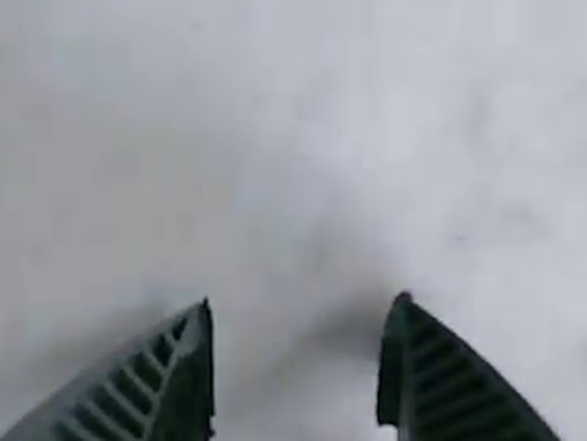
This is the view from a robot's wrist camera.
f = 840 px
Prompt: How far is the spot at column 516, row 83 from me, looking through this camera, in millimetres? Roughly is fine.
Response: 129 millimetres

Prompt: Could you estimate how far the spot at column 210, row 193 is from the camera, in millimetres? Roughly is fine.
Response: 132 millimetres

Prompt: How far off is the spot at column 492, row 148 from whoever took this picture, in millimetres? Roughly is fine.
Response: 130 millimetres

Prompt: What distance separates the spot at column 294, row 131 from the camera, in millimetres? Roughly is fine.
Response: 131 millimetres

